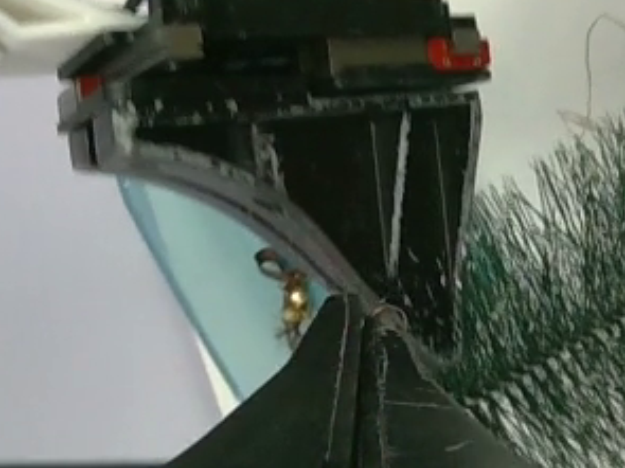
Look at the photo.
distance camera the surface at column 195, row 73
around 18.7 centimetres
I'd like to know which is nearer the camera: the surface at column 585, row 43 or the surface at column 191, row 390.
the surface at column 585, row 43
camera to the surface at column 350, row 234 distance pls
around 21.8 centimetres
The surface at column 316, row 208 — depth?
around 21.2 centimetres
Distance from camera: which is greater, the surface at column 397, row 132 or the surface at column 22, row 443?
the surface at column 22, row 443
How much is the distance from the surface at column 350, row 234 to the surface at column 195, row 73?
around 6.0 centimetres
